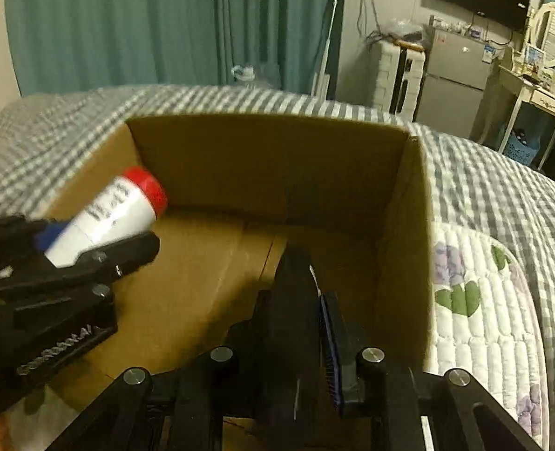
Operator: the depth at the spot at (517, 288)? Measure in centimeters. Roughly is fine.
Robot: 19
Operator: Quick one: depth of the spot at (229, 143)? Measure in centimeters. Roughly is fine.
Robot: 20
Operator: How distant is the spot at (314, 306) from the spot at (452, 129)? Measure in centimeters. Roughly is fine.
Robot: 189
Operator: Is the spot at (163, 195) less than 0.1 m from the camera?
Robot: no
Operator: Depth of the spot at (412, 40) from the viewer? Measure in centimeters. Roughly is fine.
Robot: 124
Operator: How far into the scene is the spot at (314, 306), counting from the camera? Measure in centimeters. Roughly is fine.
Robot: 11
